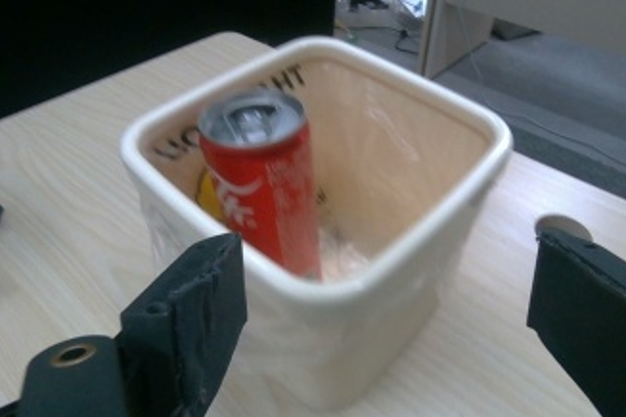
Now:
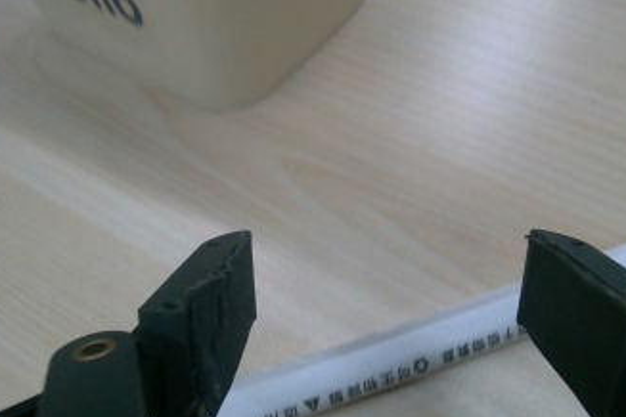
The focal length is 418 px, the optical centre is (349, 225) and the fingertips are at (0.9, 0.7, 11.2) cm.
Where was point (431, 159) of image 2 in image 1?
out of view
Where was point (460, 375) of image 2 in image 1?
out of view
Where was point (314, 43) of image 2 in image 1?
[397, 352]
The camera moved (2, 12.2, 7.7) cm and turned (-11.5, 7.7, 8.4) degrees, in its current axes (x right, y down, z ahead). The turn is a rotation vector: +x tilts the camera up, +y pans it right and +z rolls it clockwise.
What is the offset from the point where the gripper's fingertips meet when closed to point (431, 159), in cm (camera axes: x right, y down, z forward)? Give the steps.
Same point in image 1: out of view, so can't triangulate
Depth by eye ≈ 19.2 cm
Right of the camera = (x - centre x) * depth / focal length = (431 - 349) * 19.2 / 418 = 3.8 cm
Down from the camera = (y - centre y) * depth / focal length = (159 - 225) * 19.2 / 418 = -3.0 cm
Offset = (right, down, depth) - fingertips = (3.8, -3.0, 19.2) - (0.9, 0.7, 11.2) = (2.9, -3.7, 8.0) cm
Is that point where the fingertips would close? no
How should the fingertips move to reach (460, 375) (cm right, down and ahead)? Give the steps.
Same point in image 1: out of view, so can't triangulate
Depth by eye ≈ 14.4 cm
Right of the camera = (x - centre x) * depth / focal length = (460 - 349) * 14.4 / 418 = 3.8 cm
Down from the camera = (y - centre y) * depth / focal length = (375 - 225) * 14.4 / 418 = 5.2 cm
Offset = (right, down, depth) - fingertips = (3.8, 5.2, 14.4) - (0.9, 0.7, 11.2) = (2.9, 4.5, 3.2) cm
Is that point where the fingertips would close? no
